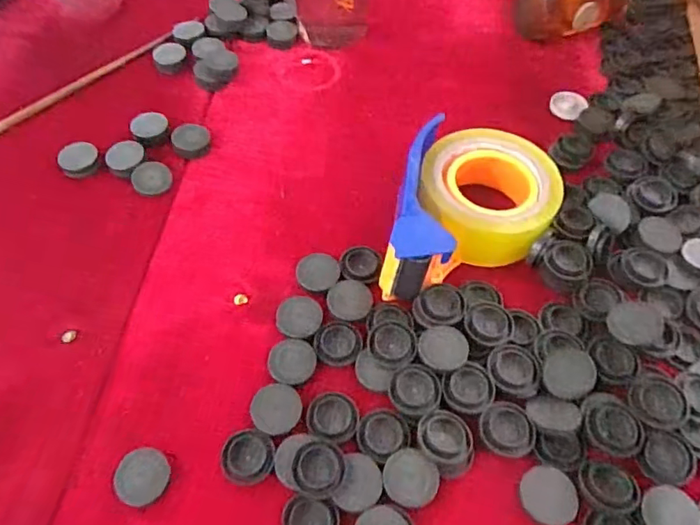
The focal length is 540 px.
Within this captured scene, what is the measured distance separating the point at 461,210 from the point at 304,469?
21.4cm

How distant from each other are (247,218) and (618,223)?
11.55 inches

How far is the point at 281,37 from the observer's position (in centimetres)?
57.9

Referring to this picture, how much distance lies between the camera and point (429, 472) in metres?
0.328

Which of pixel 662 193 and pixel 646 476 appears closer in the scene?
pixel 646 476

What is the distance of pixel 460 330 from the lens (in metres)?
0.379

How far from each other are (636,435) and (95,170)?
451mm

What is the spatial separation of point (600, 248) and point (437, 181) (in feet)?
0.431

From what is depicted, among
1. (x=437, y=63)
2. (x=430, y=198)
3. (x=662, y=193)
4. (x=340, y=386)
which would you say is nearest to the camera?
(x=340, y=386)

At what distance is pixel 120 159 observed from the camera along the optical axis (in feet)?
1.478

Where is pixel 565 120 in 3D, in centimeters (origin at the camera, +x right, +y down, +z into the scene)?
(20.0, -13.2, 51.5)

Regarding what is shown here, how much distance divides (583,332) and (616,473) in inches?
3.72

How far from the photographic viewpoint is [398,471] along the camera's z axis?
32.8cm

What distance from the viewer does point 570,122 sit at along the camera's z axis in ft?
1.678

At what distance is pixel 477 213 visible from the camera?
0.409 meters

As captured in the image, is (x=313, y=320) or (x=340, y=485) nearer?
(x=340, y=485)

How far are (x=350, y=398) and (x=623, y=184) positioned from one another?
294mm

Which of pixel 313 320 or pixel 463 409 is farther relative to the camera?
pixel 313 320

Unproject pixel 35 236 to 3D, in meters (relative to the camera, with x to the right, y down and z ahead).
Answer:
(-0.214, -0.018, 0.354)

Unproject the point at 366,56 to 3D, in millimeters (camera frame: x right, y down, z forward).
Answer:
(17, -219, 575)

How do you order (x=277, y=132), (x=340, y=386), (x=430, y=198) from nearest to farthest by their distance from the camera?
(x=340, y=386)
(x=430, y=198)
(x=277, y=132)

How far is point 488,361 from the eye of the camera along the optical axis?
1.203ft

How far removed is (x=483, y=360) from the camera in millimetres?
367
